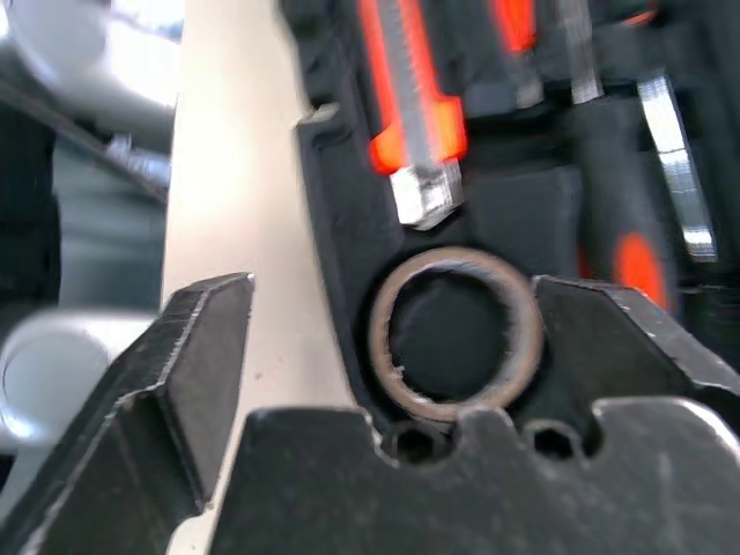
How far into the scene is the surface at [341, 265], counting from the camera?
About 13.3 cm.
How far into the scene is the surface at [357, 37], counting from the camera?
About 15.2 cm.
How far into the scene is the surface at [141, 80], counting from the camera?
About 32.2 cm.
